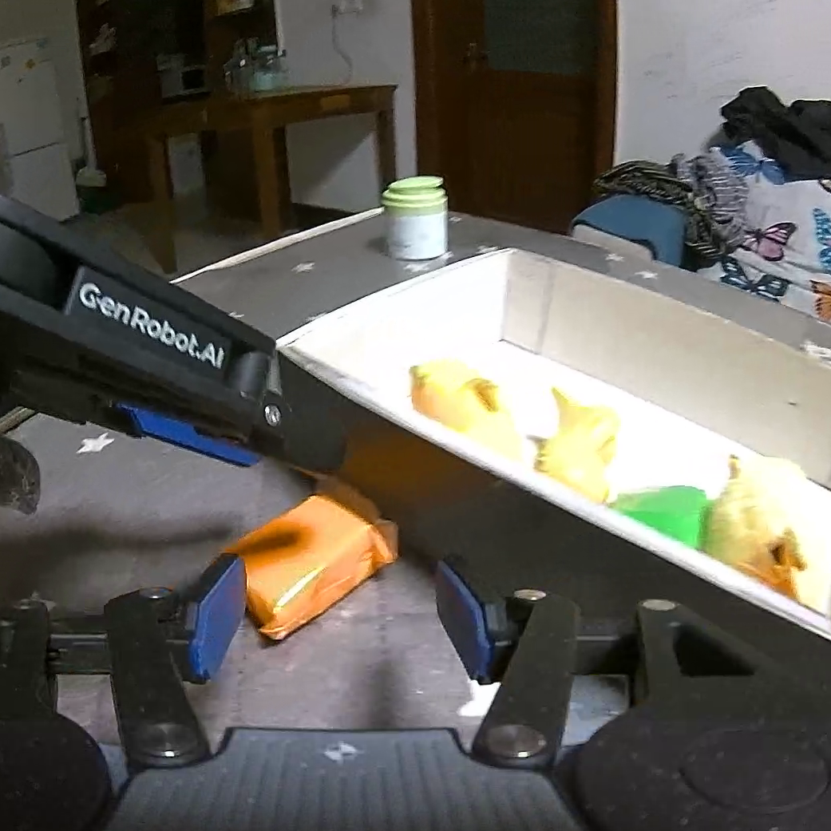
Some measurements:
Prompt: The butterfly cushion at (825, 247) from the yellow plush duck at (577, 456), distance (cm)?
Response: Roughly 147.7 cm

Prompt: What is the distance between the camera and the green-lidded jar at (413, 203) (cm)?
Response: Roughly 53.2 cm

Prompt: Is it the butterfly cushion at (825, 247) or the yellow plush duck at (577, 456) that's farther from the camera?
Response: The butterfly cushion

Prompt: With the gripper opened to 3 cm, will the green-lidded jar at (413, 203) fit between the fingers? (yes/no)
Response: No

